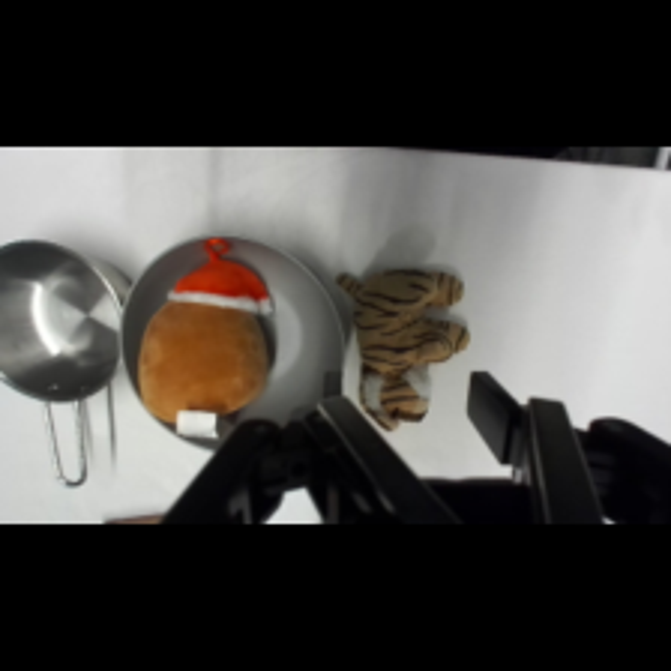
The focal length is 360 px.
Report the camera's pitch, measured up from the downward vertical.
12 deg.
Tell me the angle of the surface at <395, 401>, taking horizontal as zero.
7 deg.
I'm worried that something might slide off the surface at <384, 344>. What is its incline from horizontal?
28 deg.
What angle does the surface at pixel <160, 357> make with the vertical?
70 deg.
